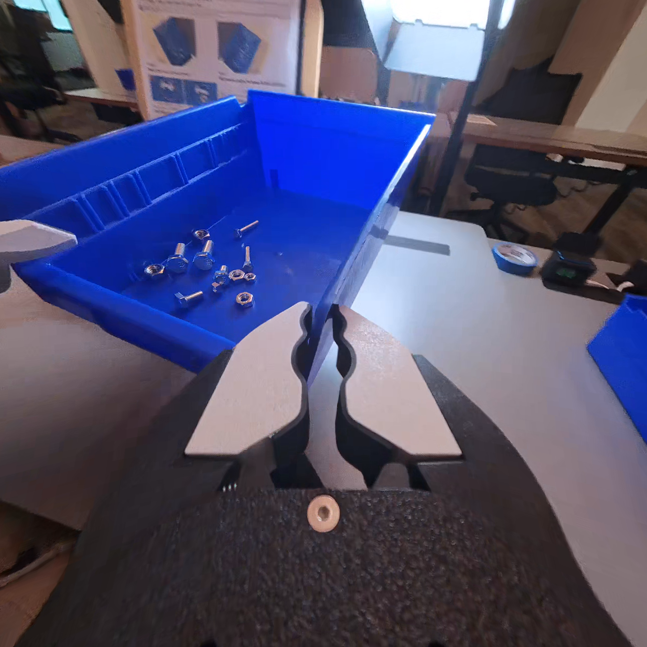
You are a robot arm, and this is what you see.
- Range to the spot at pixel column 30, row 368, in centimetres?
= 32.7
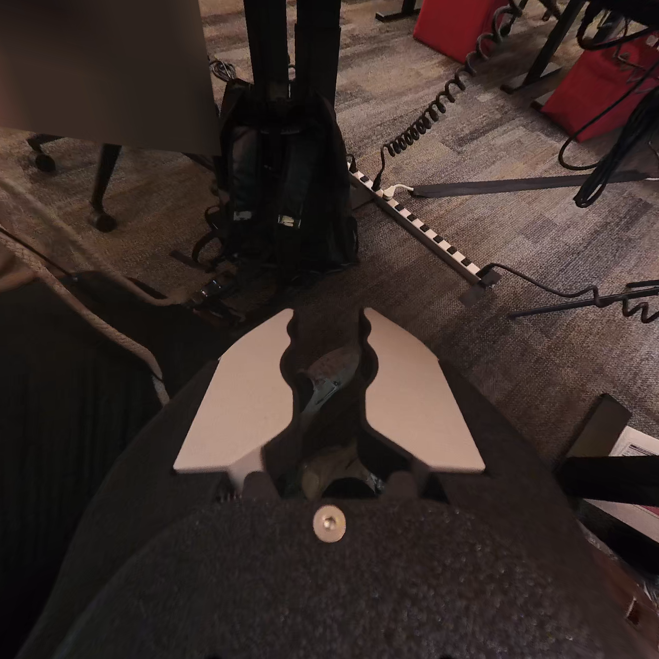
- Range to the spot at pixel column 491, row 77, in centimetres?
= 163.5
